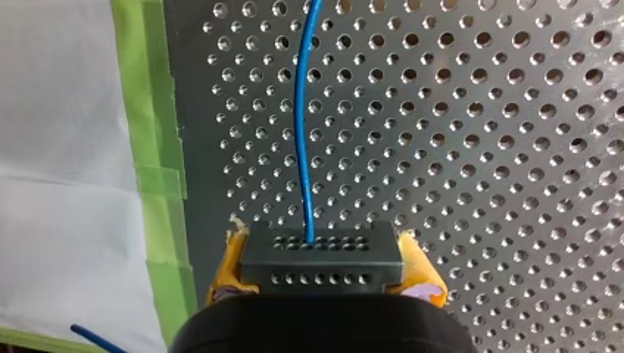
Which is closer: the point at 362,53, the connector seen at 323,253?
the connector seen at 323,253
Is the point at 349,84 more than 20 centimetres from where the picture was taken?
yep
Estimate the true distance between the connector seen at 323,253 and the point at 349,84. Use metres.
0.185 metres
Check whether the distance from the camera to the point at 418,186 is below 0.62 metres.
yep
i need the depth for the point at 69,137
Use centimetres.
36.2 centimetres
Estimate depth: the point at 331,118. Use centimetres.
29.8 centimetres
